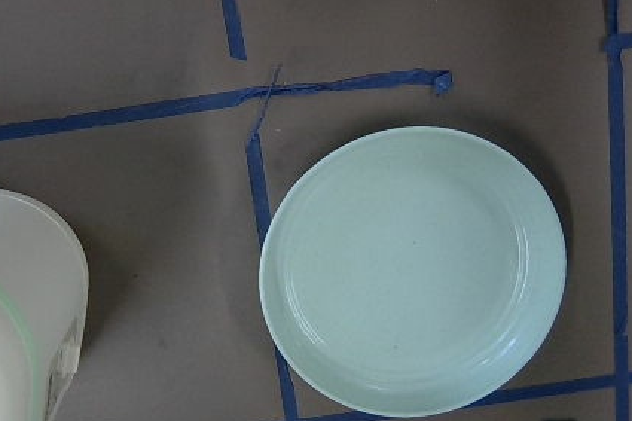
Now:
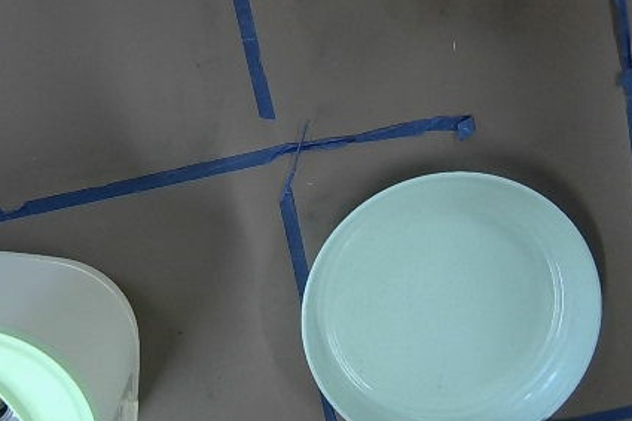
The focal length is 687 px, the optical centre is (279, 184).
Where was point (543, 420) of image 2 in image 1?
[497, 387]
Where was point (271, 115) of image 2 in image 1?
[242, 55]
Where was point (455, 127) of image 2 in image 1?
[432, 81]
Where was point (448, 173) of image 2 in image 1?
[420, 128]
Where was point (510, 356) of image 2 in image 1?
[470, 320]
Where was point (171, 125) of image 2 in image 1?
[137, 59]
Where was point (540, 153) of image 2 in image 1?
[516, 116]
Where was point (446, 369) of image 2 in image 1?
[404, 330]
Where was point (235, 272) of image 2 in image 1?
[195, 218]
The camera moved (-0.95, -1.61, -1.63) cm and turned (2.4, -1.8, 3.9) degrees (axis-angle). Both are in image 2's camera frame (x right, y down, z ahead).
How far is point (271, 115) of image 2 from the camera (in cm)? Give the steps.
Match in image 1: (242, 55)
Lens distortion: small
Corrected for the turn = (242, 55) rotated by (-2.4, 1.8, -3.9) degrees = (256, 87)
Parallax in y = 87 − 115 = -28 px
Pixels from centre = 87 − 184 = -97 px
Depth = (focal length × move down − pixels from centre × move ahead) ÷ parallax = (687 × (-1.61) − (-97) × (-1.63)) ÷ (-28) = (-1106.07 − 158.11) ÷ (-28) = -1264.18 ÷ (-28) = 45.1 cm
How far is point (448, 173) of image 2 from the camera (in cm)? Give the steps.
Match in image 1: (420, 128)
Lens distortion: small
Corrected for the turn = (420, 128) rotated by (-2.4, 1.8, -3.9) degrees = (439, 146)
Parallax in y = 146 − 173 = -27 px
Pixels from centre = 146 − 184 = -38 px
Depth = (focal length × move down − pixels from centre × move ahead) ÷ parallax = (687 × (-1.61) − (-38) × (-1.63)) ÷ (-27) = (-1106.07 − 61.94) ÷ (-27) = -1168.01 ÷ (-27) = 43.3 cm
